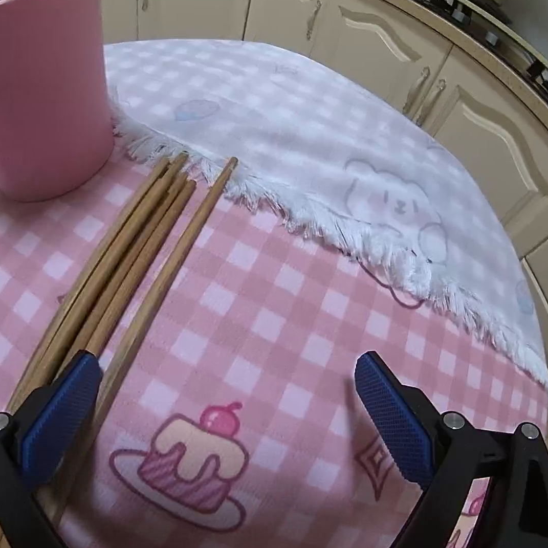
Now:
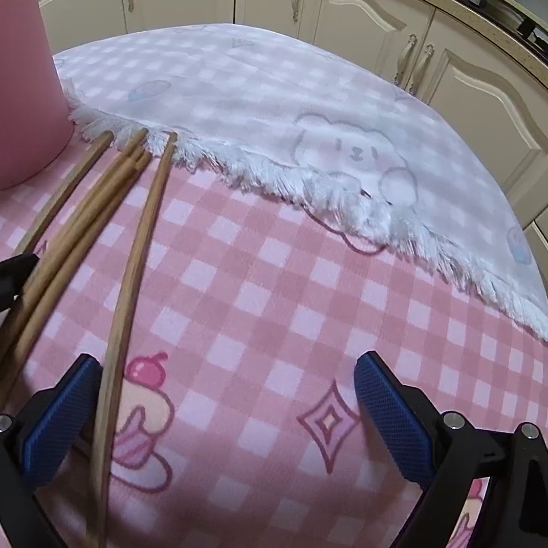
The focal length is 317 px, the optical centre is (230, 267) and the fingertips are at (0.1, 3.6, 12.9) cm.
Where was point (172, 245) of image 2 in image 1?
[240, 291]
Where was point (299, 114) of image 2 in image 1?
[348, 159]
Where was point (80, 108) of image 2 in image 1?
[126, 121]
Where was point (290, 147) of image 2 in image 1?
[344, 195]
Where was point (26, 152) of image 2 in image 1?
[66, 164]
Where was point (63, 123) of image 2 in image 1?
[108, 136]
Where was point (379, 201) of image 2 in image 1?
[423, 259]
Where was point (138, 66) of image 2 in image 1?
[180, 80]
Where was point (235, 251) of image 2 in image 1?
[300, 301]
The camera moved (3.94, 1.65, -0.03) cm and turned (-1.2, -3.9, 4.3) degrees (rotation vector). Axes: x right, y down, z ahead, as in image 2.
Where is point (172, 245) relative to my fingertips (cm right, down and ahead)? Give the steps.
Match in image 1: (240, 291)
Lens distortion: small
Without the rotation = (240, 291) rotated by (1.2, 3.9, -4.3) degrees = (263, 283)
Parallax in x = 263 - 172 = 91 px
Pixels from centre = 263 - 230 = 33 px
Depth = (focal length · move right - pixels from centre · move ahead) / parallax = (317 · 3.94 - 33 · (-0.03)) / 91 = (1248.98 - (-0.99)) / 91 = 1249.97 / 91 = 13.7 cm
Right of the camera = (x - centre x) · depth / focal length = (172 - 230) · 13.7 / 317 = -2.5 cm
Down from the camera = (y - centre y) · depth / focal length = (245 - 267) · 13.7 / 317 = -1.0 cm
From the fingertips = (right, down, depth) - fingertips = (-2.5, -1.0, 13.7) - (0.1, 3.6, 12.9) = (-2.6, -4.6, 0.8) cm
Between the fingers? no
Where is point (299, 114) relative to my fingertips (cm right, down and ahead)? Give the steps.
Match in image 1: (348, 159)
Lens distortion: large, but it has little effect on this depth
Without the rotation = (348, 159) rotated by (1.2, 3.9, -4.3) degrees = (365, 139)
Parallax in x = 365 - 299 = 66 px
Pixels from centre = 365 - 230 = 135 px
Depth = (focal length · move right - pixels from centre · move ahead) / parallax = (317 · 3.94 - 135 · (-0.03)) / 66 = (1248.98 - (-4.05)) / 66 = 1253.03 / 66 = 19.0 cm
Right of the camera ≈ 4.5 cm
Down from the camera ≈ -10.2 cm
From the fingertips = (right, down, depth) - fingertips = (4.5, -10.2, 19.0) - (0.1, 3.6, 12.9) = (4.4, -13.8, 6.1) cm
Between the fingers? no
